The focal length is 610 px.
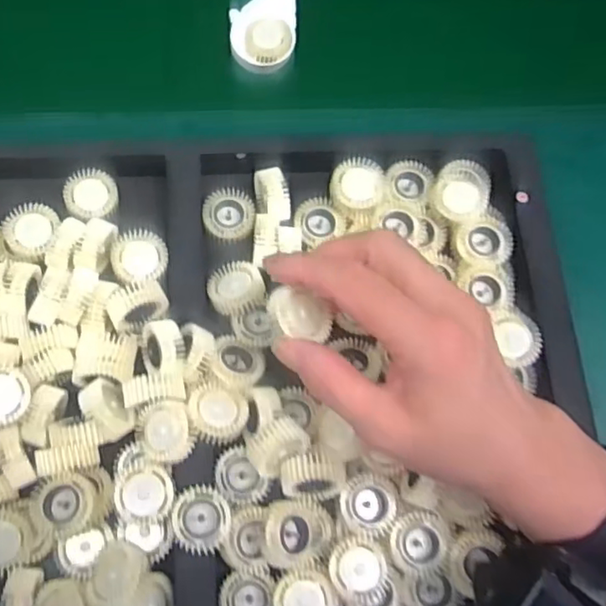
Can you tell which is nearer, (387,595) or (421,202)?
(387,595)

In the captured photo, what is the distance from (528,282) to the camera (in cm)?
37.8

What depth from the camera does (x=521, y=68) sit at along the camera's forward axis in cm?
66.3

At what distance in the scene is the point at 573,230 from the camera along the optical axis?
44.6cm

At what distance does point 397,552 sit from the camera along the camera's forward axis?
319 mm

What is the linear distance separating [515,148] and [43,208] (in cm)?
28.7

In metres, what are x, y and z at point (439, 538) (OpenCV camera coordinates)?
(0.069, 0.122, 0.329)

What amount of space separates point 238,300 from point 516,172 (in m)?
0.188

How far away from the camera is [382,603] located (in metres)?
0.325

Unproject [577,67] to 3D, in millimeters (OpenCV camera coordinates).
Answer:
(261, -228, 636)

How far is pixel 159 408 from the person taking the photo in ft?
1.014

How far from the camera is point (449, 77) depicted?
699 millimetres

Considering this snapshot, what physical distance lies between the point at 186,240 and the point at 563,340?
0.221 metres

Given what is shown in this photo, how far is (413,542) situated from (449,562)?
0.019m

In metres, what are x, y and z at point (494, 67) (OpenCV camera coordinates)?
(0.196, -0.246, 0.675)

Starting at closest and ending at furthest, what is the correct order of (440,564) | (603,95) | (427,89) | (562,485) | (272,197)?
1. (562,485)
2. (440,564)
3. (272,197)
4. (603,95)
5. (427,89)

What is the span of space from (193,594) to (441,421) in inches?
5.94

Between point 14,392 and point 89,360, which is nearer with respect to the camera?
point 14,392

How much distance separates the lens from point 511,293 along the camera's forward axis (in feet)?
1.227

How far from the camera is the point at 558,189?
0.452m

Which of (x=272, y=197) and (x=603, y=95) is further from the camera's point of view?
(x=603, y=95)

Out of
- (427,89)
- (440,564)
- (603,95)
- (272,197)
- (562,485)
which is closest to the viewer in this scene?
(562,485)

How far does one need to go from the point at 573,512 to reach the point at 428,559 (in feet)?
0.261
